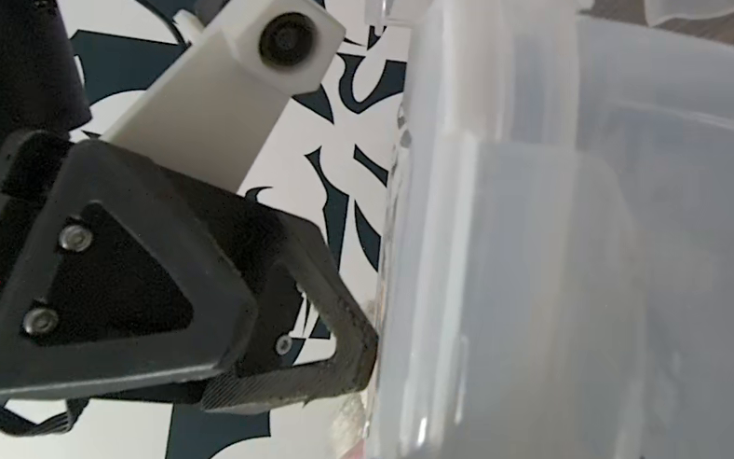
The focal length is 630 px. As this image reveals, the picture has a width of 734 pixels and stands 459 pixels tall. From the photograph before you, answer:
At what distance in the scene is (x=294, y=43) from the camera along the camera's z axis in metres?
0.232

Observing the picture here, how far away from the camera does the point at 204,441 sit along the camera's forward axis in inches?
31.92

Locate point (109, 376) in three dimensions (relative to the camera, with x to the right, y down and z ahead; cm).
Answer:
(-5.9, 3.2, 18.2)

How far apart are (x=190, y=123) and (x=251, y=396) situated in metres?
0.087

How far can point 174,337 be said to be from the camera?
17.5 cm

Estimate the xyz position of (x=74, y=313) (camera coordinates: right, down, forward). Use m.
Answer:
(-0.073, 0.019, 0.197)

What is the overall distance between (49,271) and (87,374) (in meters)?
0.029

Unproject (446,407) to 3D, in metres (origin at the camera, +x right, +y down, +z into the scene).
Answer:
(0.012, 0.022, 0.089)

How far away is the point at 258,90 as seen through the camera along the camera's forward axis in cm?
23.7

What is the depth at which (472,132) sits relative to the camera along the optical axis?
8.6cm

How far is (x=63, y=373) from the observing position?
18.7 centimetres

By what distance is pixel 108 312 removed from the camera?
197 millimetres

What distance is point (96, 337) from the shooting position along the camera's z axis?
198 millimetres

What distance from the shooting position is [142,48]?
813 millimetres
